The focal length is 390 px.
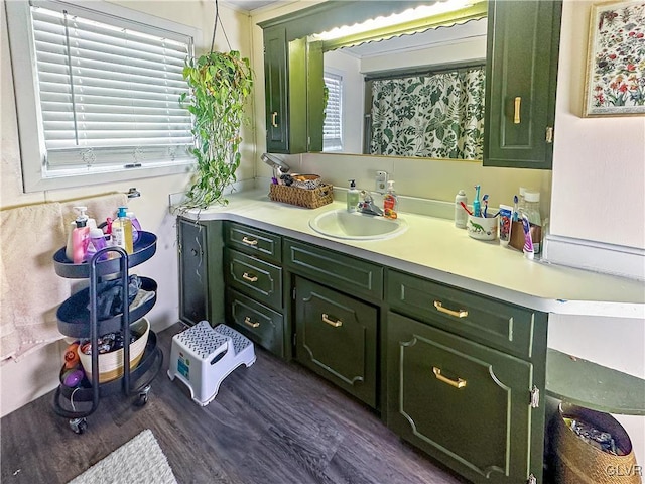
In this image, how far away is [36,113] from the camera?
69.3 inches

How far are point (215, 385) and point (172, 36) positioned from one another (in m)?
1.97

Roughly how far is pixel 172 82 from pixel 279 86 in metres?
0.63

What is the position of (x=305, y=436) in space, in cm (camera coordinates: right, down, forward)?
(-7, 86, 172)

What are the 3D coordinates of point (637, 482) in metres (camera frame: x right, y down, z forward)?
(1.04, 0.80, 1.29)

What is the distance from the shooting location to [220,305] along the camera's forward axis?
7.79 ft

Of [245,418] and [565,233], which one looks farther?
[245,418]

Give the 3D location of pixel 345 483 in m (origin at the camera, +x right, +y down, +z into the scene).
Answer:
(0.09, 0.93, 1.50)

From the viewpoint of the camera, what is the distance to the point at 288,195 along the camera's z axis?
2.41 m

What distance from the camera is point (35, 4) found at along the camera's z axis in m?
1.71

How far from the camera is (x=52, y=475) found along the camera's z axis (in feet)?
5.01

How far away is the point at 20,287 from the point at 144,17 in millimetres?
1518

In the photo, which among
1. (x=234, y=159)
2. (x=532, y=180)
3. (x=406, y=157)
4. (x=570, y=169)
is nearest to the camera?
(x=570, y=169)

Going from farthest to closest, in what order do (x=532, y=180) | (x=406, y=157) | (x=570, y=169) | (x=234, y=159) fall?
(x=234, y=159) > (x=406, y=157) > (x=532, y=180) > (x=570, y=169)

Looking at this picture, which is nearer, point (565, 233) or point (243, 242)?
point (565, 233)

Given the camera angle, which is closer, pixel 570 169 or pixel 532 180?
pixel 570 169

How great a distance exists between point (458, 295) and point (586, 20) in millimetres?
961

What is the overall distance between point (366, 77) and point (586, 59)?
3.73ft

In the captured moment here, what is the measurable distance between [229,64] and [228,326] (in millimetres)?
1550

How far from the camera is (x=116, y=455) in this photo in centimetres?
161

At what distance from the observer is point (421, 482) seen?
1.49 metres

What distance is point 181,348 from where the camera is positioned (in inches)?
77.6

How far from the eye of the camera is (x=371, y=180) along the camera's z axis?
228 cm
